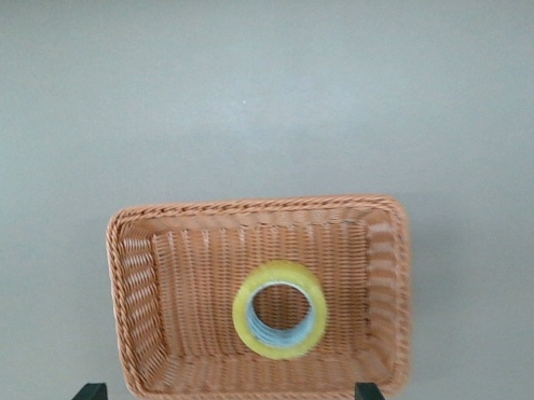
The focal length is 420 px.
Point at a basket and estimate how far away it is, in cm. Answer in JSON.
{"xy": [114, 294], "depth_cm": 49.1}
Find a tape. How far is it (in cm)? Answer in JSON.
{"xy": [243, 323], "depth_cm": 49.6}
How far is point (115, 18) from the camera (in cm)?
51.0
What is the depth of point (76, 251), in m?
0.559
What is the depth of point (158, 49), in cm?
51.3
